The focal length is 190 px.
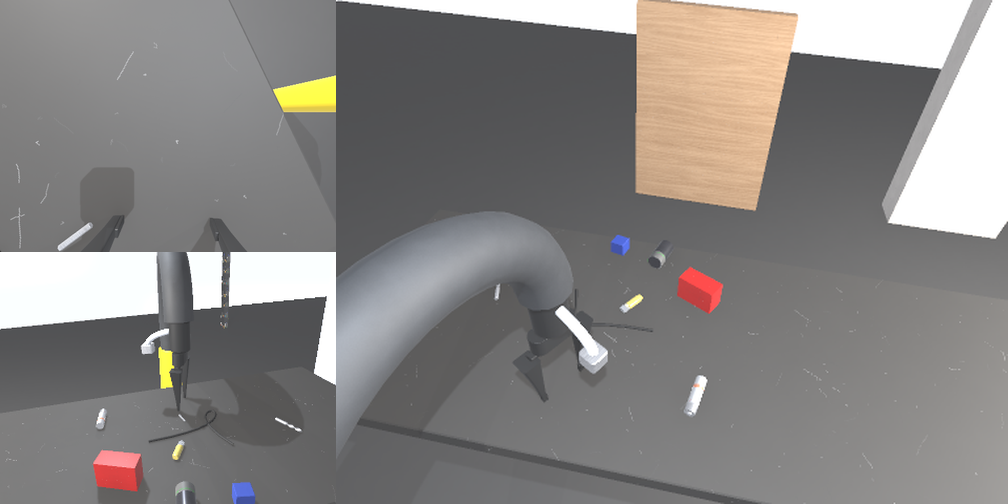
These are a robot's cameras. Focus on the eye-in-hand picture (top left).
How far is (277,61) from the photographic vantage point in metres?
0.776

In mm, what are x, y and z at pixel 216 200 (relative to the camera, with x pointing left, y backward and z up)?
(-37, -144, -57)

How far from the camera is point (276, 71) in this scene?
0.779 m

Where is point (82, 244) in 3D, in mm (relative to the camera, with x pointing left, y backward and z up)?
(68, -149, -94)

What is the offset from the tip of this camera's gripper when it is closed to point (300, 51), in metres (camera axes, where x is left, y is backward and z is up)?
(-0.547, -0.626, 0.378)

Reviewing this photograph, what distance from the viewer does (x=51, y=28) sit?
137mm

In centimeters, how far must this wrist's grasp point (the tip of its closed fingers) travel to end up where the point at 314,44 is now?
95.5

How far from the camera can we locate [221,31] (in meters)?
0.134

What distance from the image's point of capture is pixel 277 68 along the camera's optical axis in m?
0.778

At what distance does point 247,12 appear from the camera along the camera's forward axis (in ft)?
2.507

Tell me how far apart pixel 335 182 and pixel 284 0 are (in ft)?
2.598

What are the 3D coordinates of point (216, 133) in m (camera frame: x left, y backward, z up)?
(-0.036, -0.140, -0.006)

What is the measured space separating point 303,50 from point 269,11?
0.210 metres

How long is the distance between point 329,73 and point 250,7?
1.387 feet

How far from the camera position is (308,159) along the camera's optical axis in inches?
31.63

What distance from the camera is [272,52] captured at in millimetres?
774

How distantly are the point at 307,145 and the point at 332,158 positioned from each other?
121mm

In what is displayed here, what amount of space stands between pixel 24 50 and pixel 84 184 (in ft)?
0.360

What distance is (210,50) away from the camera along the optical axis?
0.444 ft

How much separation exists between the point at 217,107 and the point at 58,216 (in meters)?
0.150
